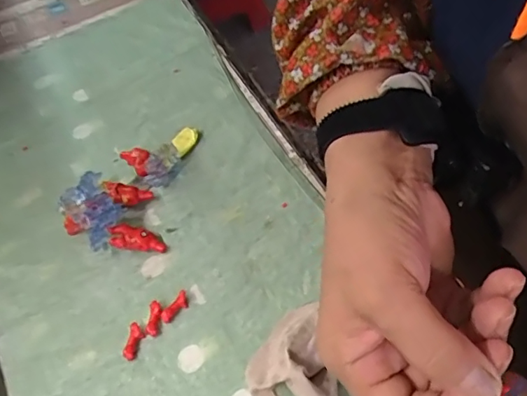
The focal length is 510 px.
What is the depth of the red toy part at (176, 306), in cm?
34.7
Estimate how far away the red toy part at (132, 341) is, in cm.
33.5
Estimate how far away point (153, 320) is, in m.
0.340
